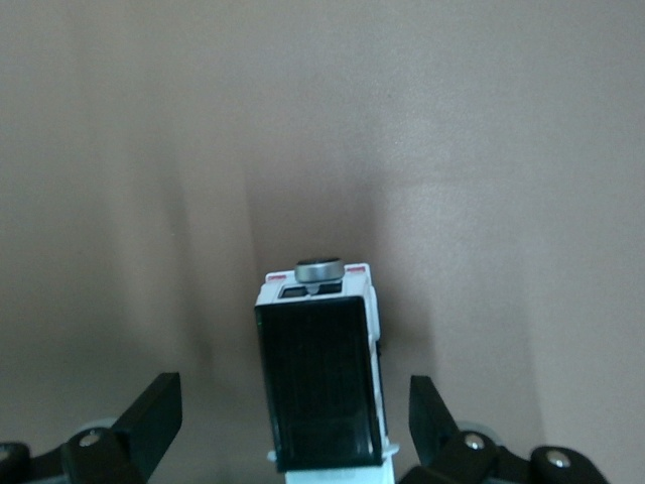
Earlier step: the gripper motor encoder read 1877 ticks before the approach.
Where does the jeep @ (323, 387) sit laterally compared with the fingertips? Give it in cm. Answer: right: 1
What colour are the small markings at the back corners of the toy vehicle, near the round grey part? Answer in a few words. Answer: Red or pinkish
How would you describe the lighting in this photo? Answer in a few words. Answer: Dim, with soft shadows
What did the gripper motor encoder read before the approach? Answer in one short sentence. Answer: The gripper motor encoder read 1877 ticks.
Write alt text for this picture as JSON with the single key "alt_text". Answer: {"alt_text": "A white toy vehicle with a dark top on a plain pale surface, between two black gripper fingers."}
